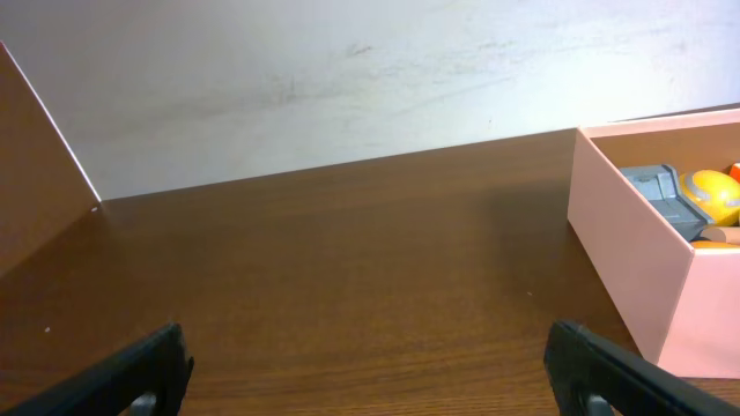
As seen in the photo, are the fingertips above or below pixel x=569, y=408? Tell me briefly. In the photo, the fingertips are above pixel x=569, y=408.
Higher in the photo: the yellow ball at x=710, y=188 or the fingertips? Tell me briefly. The yellow ball at x=710, y=188 is higher in the photo.
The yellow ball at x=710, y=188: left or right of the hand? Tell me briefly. Right for the yellow ball at x=710, y=188.
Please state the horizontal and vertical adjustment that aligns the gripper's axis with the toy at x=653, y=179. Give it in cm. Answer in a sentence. Go 22.8cm right and 3.9cm down.
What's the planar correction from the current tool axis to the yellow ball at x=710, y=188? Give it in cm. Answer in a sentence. It's 28.2cm right and 4.9cm down.
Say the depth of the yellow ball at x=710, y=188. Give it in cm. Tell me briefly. 30.9cm or so.
